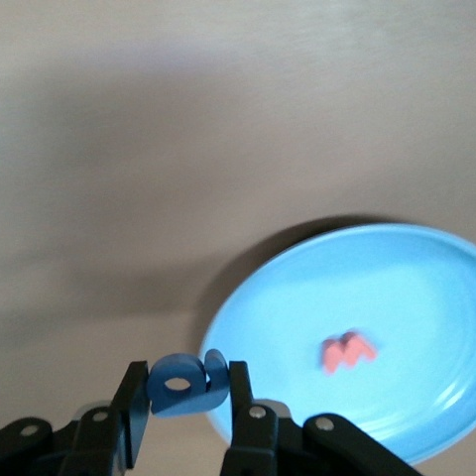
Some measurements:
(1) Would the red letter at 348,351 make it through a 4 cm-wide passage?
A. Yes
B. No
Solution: A.
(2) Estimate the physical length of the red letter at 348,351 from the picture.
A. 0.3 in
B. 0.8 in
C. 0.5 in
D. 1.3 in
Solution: D.
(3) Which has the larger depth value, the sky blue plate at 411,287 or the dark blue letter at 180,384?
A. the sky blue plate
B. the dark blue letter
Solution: A.
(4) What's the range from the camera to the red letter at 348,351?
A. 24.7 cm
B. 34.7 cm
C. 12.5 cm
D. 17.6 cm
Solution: A.
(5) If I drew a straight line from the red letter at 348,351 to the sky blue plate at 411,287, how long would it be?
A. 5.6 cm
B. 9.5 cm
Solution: A.
